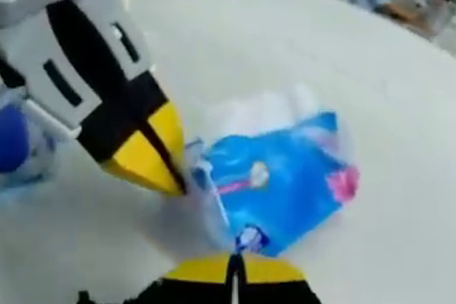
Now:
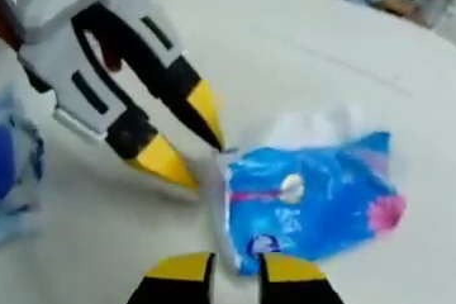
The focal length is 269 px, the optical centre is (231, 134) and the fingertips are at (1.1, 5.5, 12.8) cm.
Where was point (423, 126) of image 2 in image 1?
[404, 130]
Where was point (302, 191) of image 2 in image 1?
[267, 176]
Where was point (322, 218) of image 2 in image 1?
[286, 202]
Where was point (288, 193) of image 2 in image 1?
[255, 179]
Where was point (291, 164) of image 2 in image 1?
[256, 149]
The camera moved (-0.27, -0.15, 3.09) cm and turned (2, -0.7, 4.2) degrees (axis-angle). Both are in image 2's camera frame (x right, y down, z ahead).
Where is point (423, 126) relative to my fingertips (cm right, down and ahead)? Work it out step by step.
In image 1: (404, 130)
Lens distortion: too large to triangulate
Estimated depth ≈ 25.8 cm
Right of the camera ≈ 22.6 cm
Down from the camera ≈ -1.1 cm
From the fingertips = (right, down, depth) − fingertips = (22.6, -1.1, 25.8) − (1.1, 5.5, 12.8) = (21.5, -6.6, 13.0) cm
Between the fingers? no
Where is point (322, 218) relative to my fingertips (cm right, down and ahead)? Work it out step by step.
In image 1: (286, 202)
Lens distortion: too large to triangulate
Estimated depth ≈ 15.0 cm
Right of the camera ≈ 5.4 cm
Down from the camera ≈ 5.0 cm
From the fingertips = (right, down, depth) − fingertips = (5.4, 5.0, 15.0) − (1.1, 5.5, 12.8) = (4.3, -0.5, 2.2) cm
Between the fingers? no
